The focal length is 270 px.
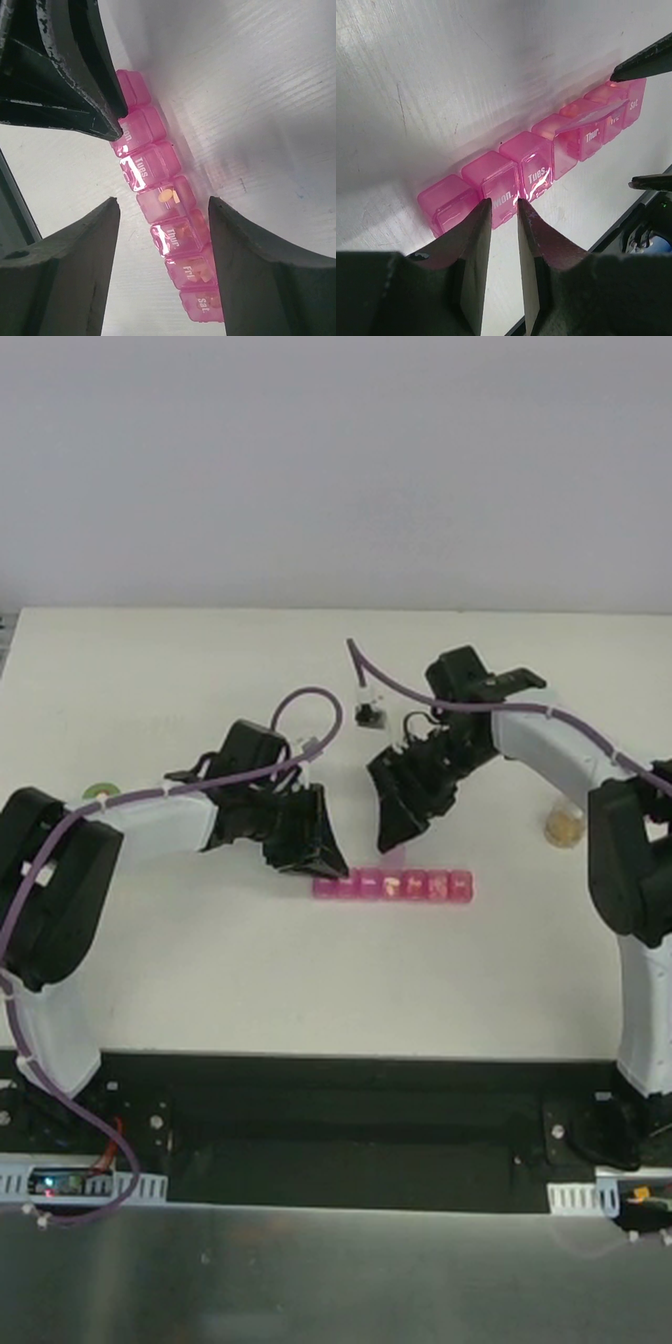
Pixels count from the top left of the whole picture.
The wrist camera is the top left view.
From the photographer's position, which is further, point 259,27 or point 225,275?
point 259,27

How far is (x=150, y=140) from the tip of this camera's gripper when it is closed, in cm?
5.9

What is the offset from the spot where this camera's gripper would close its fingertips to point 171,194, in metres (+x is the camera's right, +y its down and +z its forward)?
(0.005, 0.000, 0.053)

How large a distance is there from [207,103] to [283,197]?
8.1 centimetres

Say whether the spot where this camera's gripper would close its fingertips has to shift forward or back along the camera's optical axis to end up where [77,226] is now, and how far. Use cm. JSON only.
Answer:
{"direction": "back", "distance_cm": 4.8}

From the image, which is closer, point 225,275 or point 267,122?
point 225,275

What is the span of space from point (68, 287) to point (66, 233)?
0.080ft

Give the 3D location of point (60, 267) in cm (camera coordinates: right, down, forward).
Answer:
(-2.7, 2.5, 6.8)

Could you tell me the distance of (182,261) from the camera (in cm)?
20.9

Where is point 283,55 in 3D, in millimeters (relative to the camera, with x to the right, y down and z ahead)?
(67, -65, 159)

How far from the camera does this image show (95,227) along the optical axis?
0.328 ft

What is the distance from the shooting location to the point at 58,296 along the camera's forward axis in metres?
0.066

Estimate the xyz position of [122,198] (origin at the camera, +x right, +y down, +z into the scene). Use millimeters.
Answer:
(-42, 28, 253)

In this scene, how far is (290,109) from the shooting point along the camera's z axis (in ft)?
0.537

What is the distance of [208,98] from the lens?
0.188 metres

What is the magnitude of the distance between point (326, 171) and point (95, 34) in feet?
0.501

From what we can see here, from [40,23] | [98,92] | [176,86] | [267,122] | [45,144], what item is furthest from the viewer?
[45,144]

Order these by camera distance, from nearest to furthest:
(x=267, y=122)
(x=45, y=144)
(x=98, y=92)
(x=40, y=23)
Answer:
(x=40, y=23) < (x=98, y=92) < (x=267, y=122) < (x=45, y=144)

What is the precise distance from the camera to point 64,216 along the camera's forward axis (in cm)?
30.5

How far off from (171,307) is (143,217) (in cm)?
9.2

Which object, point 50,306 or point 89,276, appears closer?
point 50,306

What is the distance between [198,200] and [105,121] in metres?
0.094

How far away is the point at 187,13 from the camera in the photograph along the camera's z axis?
0.181 m

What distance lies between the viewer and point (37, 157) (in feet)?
0.994

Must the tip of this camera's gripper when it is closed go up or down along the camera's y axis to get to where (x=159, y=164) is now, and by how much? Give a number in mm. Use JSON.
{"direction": "up", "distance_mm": 22}

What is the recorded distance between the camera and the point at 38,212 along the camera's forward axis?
0.330 metres

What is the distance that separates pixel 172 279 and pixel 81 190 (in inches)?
5.08
